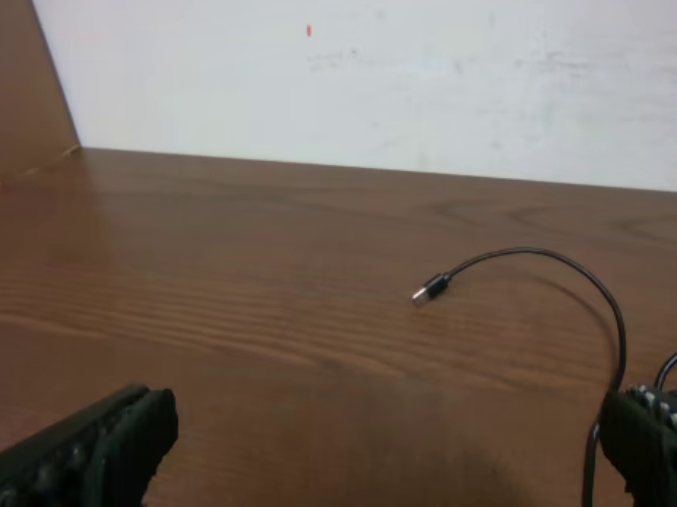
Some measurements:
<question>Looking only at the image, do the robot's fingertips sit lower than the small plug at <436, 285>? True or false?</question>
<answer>true</answer>
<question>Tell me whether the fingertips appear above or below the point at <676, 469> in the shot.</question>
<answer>above</answer>
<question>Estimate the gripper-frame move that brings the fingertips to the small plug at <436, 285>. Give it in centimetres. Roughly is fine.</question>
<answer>4 cm to the right, 13 cm down, 27 cm forward</answer>
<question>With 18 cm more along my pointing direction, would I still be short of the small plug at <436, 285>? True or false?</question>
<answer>true</answer>
